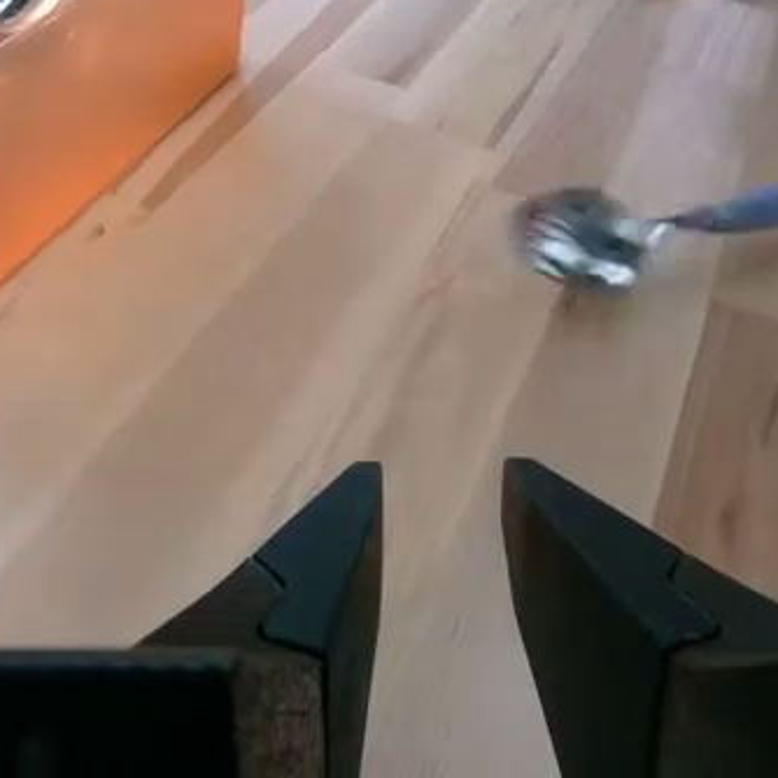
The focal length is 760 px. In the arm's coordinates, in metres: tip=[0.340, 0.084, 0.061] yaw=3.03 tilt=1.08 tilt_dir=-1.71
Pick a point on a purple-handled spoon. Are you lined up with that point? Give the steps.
Purple-handled spoon: at (730, 213)
Going straight down, the gripper lands at: (413, 678)
Error right in the picture ≈ 0.112 m
Error up in the picture ≈ 0.154 m
Picture right, in the arm's axes = (cos(yaw), sin(yaw)) = (cos(3.03), sin(3.03)) = (-0.994, 0.111)
Picture up, in the arm's axes = (-sin(yaw), cos(yaw)) = (-0.111, -0.994)
Move = error right * picture right + error up * picture up = 0.112 * (-0.994, 0.111) + 0.154 * (-0.111, -0.994) = (-0.128, -0.141) m
Goal = tip + move = (0.340, 0.084) + (-0.128, -0.141) = (0.212, -0.057) m
Length of the move = sqrt((-0.128)^2 + (-0.141)^2) = 0.190 m
Lined up (within 0.02 m)? 0.190 >= 0.02, so no
